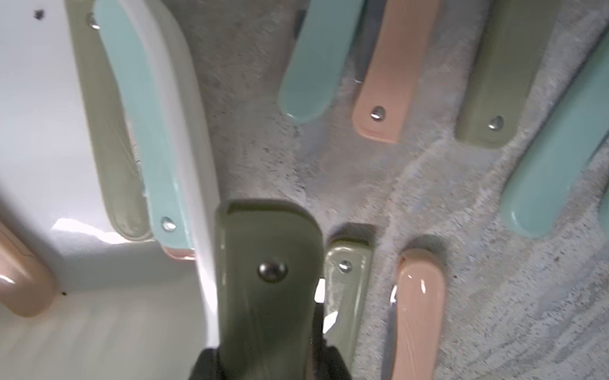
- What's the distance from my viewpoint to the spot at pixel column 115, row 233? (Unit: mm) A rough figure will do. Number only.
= 177
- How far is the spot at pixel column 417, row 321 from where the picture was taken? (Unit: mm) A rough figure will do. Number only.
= 205
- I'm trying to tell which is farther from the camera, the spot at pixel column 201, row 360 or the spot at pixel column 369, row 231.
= spot at pixel column 369, row 231
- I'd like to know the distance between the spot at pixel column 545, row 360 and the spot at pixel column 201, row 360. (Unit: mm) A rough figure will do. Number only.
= 206
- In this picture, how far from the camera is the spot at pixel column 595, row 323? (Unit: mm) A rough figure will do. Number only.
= 220
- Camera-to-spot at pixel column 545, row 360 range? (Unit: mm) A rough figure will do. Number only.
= 228
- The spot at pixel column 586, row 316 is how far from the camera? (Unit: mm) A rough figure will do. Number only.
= 218
